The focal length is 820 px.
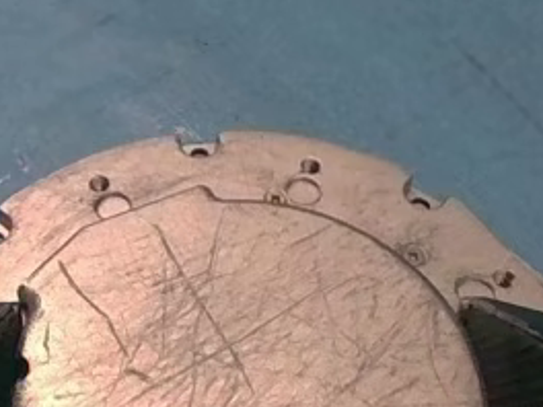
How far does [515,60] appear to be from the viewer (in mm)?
202

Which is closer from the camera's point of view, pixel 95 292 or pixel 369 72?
pixel 95 292

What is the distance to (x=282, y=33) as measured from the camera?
0.665 ft

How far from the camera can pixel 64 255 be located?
10.7cm

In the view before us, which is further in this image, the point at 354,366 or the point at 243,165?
the point at 243,165

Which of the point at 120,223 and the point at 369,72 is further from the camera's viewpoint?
the point at 369,72

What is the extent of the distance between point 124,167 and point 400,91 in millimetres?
91

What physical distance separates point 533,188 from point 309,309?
9.3 centimetres

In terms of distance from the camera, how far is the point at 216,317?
3.94 inches

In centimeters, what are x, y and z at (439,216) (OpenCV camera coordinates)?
(2.3, 0.2, 11.6)

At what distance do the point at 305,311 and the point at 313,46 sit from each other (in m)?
0.112

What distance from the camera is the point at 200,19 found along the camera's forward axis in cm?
20.4

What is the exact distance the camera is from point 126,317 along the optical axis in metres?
0.100

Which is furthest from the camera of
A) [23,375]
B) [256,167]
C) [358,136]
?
[358,136]

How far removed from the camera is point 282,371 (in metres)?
0.095

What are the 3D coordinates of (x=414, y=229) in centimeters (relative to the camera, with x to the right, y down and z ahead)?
(1.9, 0.4, 11.4)

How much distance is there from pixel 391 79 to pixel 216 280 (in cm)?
10.5

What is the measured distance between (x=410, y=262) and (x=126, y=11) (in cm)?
12.2

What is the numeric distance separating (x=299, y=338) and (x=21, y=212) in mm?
45

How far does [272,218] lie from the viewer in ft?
0.359

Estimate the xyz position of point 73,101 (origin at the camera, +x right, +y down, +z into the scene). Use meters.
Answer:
(-0.045, -0.023, 0.183)

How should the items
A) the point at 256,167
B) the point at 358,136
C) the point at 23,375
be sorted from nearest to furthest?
the point at 23,375 < the point at 256,167 < the point at 358,136

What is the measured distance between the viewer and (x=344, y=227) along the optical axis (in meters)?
0.108
